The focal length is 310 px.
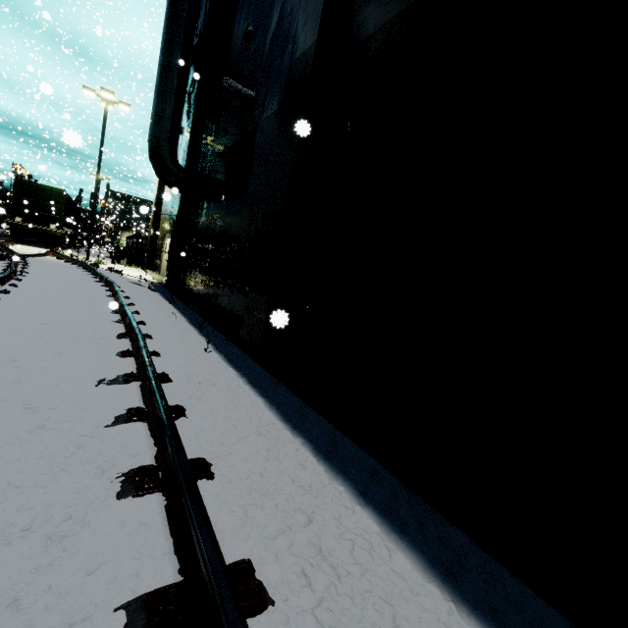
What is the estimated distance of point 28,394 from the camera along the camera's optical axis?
264 centimetres

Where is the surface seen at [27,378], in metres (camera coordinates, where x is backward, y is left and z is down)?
(-2.94, 2.68, 0.60)

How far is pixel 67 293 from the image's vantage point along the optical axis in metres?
7.07

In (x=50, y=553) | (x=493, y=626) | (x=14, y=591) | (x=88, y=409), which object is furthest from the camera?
(x=88, y=409)

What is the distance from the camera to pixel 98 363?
11.7 feet

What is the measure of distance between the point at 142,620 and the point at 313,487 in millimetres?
1273

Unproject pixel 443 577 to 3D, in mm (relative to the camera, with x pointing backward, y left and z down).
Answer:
(-1791, -736, 1503)

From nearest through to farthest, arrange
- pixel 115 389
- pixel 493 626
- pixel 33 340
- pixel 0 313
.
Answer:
pixel 493 626
pixel 115 389
pixel 33 340
pixel 0 313

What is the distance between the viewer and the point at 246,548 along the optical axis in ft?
5.13

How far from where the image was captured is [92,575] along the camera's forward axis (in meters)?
1.31

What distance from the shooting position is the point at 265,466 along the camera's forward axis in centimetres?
229

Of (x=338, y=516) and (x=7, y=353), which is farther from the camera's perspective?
(x=7, y=353)

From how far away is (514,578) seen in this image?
1.88 m

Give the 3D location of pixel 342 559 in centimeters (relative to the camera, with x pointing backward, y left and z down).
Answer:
(-165, -15, 129)

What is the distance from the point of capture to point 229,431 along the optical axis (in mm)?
2662

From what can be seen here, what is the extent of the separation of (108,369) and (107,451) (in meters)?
1.65

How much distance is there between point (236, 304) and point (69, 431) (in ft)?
18.2

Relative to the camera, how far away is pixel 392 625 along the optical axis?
1384mm

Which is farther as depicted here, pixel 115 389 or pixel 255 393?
pixel 255 393

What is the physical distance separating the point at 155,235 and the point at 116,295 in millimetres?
16028

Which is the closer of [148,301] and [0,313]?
[0,313]

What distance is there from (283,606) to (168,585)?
49cm

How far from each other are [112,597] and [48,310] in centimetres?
572
